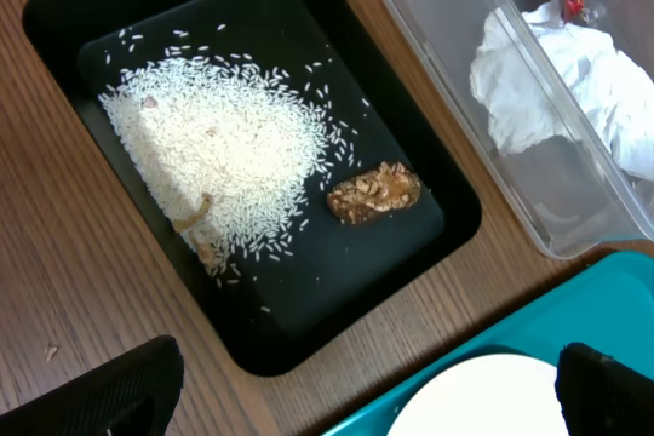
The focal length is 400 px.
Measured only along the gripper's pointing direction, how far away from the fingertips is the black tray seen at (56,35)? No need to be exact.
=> approx. 0.21 m
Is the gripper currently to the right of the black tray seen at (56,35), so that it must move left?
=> yes
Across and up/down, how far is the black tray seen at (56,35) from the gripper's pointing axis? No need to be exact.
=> left by 0.21 m / up by 0.07 m
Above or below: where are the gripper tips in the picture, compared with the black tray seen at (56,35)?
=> below
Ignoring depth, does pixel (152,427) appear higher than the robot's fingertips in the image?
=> no
